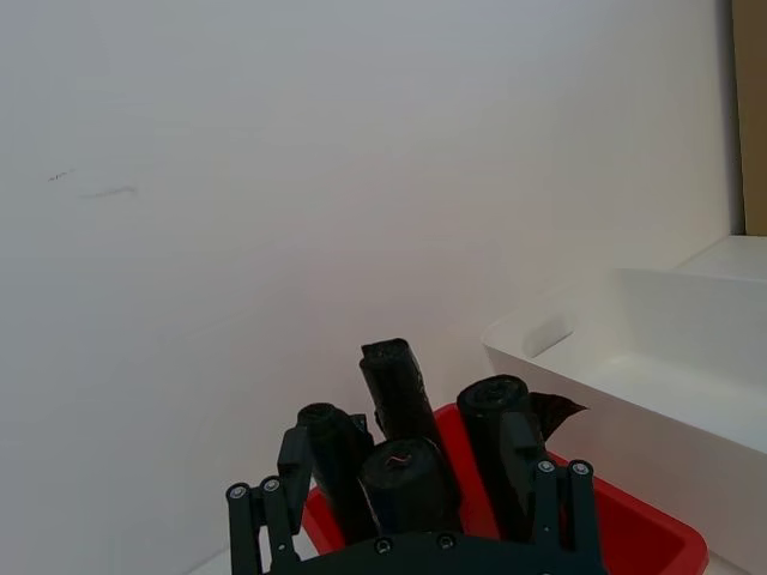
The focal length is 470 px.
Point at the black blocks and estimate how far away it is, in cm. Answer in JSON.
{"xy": [409, 395], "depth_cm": 37.5}
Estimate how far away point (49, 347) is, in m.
0.373
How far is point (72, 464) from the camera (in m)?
0.388
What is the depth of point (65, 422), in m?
0.383
